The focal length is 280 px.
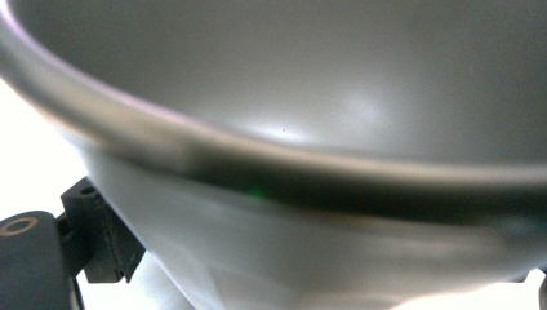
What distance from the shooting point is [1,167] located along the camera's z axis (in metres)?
0.16

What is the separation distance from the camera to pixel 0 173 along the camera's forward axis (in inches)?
6.06
